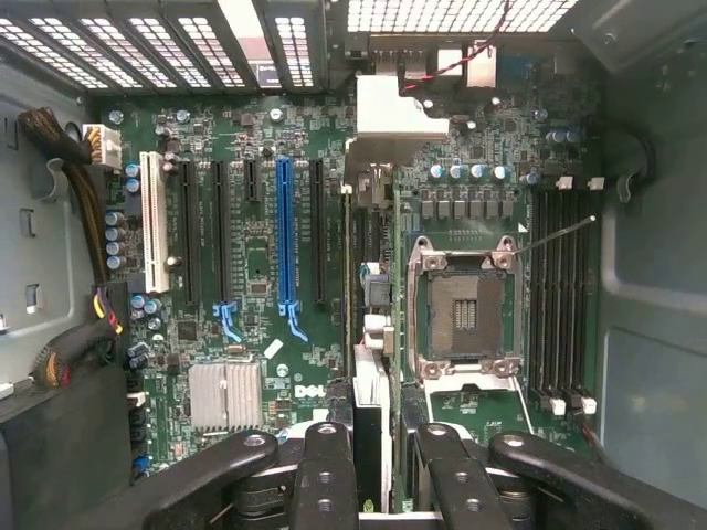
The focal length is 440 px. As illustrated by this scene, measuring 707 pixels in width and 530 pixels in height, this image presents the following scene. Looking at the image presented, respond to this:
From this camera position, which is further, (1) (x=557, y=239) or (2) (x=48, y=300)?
(1) (x=557, y=239)

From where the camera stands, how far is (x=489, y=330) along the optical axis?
0.287 m

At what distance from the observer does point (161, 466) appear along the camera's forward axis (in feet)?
0.945

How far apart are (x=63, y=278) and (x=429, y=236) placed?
21.9cm

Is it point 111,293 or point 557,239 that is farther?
point 557,239

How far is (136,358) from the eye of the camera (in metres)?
0.274

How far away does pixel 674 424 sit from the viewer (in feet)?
0.754

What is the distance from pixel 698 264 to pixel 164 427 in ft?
1.066

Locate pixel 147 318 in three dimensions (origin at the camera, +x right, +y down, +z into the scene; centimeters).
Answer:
(-13.3, 3.1, 28.1)

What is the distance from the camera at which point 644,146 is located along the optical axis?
0.244m

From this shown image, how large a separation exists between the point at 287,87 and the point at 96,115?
12.3cm

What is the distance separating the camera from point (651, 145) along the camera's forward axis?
24.4 cm

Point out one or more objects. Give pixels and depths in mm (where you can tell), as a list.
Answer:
- motherboard (244, 276): 281 mm
- empty processor socket (464, 308): 286 mm
- gpu (370, 319)

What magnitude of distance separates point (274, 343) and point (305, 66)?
167 mm

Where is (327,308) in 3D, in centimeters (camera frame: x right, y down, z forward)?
(-1.6, 2.5, 28.4)

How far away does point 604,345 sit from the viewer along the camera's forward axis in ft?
0.933

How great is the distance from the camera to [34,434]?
7.25 inches
